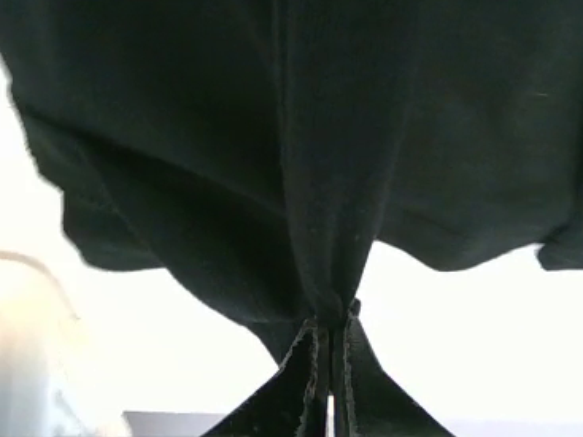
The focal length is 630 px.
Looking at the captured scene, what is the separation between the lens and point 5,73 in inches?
6.31

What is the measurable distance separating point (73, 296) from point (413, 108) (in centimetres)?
16.5

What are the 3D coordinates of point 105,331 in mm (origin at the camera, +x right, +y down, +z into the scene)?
(-82, 50, 280)

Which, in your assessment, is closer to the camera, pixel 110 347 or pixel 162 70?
pixel 162 70

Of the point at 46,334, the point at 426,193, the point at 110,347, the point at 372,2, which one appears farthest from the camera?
the point at 110,347

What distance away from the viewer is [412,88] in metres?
0.150

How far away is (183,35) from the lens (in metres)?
0.150

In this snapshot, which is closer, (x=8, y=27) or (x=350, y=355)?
(x=350, y=355)

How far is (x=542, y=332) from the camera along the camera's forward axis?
0.842ft

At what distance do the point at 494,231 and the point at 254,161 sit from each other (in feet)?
0.250

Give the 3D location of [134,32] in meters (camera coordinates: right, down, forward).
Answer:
(-0.036, -0.043, 0.149)

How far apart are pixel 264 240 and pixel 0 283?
0.315 ft

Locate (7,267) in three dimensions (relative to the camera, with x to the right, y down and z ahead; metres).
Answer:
(-0.098, 0.017, 0.221)

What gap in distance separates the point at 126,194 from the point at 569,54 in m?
0.120

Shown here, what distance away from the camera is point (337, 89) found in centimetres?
14.7

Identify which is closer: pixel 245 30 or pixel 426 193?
pixel 245 30

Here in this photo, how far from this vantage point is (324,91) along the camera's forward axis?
14.7cm

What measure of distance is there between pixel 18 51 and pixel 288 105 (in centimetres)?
6.5

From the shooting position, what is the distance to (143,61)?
153 mm

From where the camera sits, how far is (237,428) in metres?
0.080

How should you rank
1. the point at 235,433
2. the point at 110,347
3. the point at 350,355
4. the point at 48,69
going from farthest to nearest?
the point at 110,347, the point at 48,69, the point at 350,355, the point at 235,433

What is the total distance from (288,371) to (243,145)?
7.9 cm

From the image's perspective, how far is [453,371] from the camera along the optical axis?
294 mm
